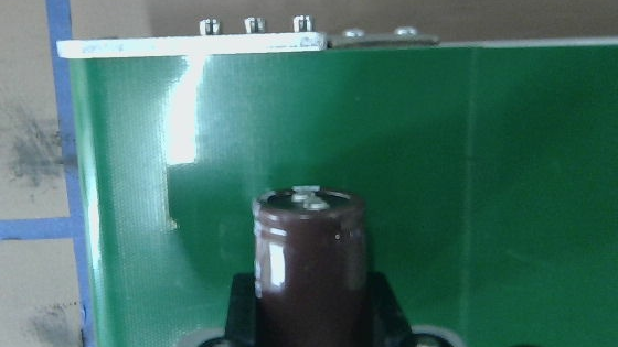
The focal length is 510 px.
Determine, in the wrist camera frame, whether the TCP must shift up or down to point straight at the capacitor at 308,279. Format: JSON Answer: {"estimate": "up"}
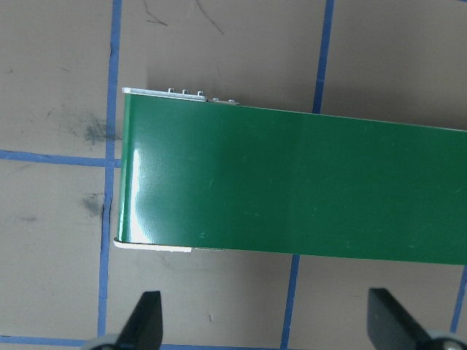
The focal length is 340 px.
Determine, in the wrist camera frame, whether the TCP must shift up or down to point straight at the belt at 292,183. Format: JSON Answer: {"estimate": "up"}
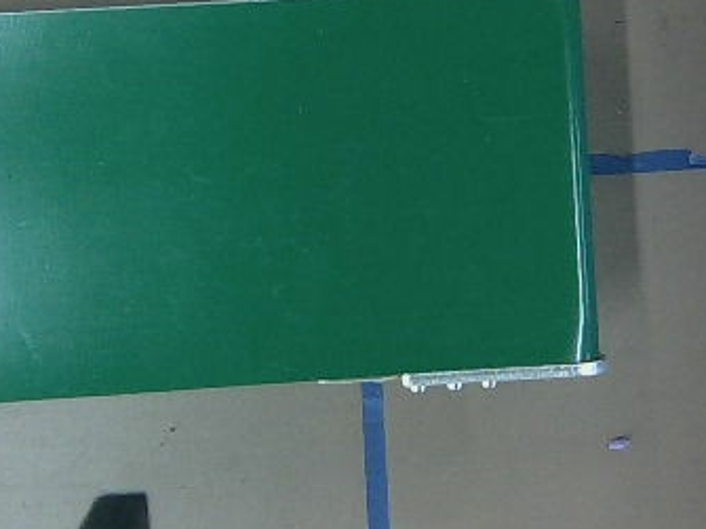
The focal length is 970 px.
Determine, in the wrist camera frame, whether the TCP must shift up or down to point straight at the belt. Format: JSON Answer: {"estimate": "up"}
